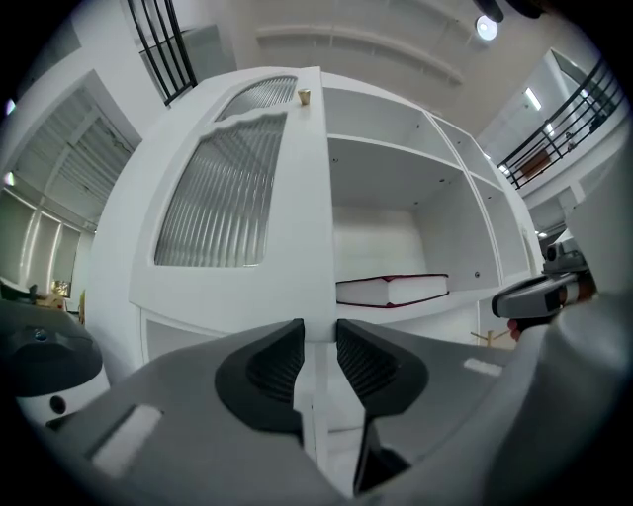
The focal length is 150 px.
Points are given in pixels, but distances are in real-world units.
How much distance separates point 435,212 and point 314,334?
51.2cm

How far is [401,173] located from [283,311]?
402 mm

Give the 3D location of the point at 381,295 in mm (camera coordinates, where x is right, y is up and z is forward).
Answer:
(93, -65, 205)

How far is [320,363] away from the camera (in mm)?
343

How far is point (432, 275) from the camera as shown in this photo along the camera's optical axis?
248 mm

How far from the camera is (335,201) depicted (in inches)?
17.59

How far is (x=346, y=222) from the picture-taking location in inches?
18.04

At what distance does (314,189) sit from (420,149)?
1.899 ft

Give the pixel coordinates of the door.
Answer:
[228,197]

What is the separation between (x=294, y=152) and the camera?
14.0 cm

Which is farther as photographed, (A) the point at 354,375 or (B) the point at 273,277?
(B) the point at 273,277

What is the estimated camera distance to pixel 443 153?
0.33m

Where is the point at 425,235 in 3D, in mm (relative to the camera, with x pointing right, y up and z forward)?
(371, 56, 448)

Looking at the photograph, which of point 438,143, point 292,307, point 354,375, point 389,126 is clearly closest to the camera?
point 354,375

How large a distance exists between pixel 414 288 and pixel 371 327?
189 mm

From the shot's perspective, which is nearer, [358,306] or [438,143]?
[358,306]

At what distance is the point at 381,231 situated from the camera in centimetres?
46.3

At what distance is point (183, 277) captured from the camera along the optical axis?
0.12 m
